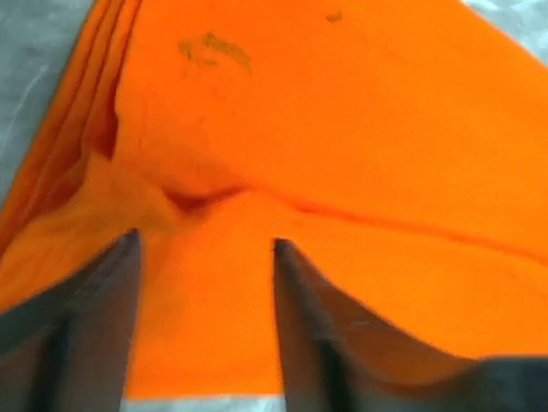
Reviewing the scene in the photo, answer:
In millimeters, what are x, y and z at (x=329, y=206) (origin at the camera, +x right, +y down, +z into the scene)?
(24, 0, 251)

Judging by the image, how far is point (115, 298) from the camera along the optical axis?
11.0 cm

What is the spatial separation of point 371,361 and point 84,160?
0.130 metres

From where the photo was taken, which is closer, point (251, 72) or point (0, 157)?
point (0, 157)

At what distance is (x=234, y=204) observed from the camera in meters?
0.221

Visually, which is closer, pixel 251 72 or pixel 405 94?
pixel 251 72

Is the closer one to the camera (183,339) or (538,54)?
(183,339)

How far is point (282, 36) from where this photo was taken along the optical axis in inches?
7.95

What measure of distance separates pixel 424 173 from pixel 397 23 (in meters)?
0.079

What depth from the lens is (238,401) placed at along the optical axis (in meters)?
0.283

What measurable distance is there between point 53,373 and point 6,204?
0.119m

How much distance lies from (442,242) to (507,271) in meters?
0.077

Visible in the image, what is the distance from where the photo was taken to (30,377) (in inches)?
2.54

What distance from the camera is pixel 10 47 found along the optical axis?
0.156 metres

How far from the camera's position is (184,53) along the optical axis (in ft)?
0.603

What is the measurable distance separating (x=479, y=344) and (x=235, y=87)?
0.272m

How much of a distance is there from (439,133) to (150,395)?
181mm

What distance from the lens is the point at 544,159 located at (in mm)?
333

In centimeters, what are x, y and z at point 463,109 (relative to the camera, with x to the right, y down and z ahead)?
(9.1, -4.7, 27.4)

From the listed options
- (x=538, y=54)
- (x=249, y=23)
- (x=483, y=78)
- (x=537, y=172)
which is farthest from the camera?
(x=537, y=172)

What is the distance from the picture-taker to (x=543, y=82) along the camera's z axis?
0.300m

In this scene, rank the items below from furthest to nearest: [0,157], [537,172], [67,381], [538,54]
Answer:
[537,172]
[538,54]
[0,157]
[67,381]

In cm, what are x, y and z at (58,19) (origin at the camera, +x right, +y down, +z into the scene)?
(-6.5, -5.7, 16.0)
